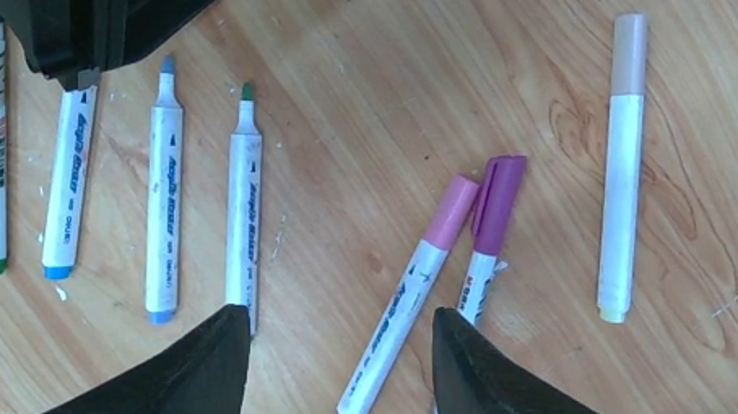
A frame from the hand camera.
### left or right to line up w/ the white marker at (633, 26)?
right

### In this image, how far are the gripper's fingertips from the pink-capped marker at (447, 221)?
118 millimeters

### The pink cap at (462, 189): nearer than 60 millimeters to the end effector's fingertips? Yes or no?
no

### How far ahead, along the approach direction, is the white marker at (633, 26) from the gripper fingers?
136 millimeters

